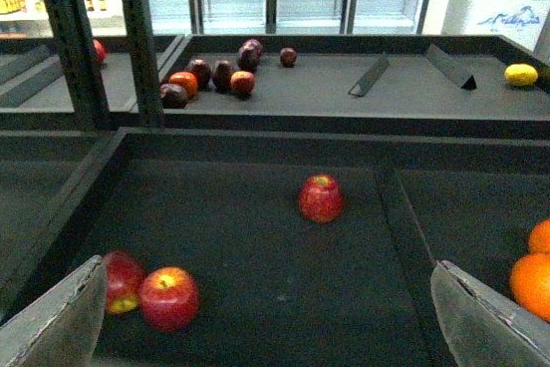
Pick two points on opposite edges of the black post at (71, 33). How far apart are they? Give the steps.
True span ≈ 7.2 cm
Edges: (55, 37), (89, 29)
Apparent span = √((89 - 55)² + (37 - 29)²) = 35 px
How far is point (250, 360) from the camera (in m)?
0.507
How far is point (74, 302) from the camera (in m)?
0.081
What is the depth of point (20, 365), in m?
0.066
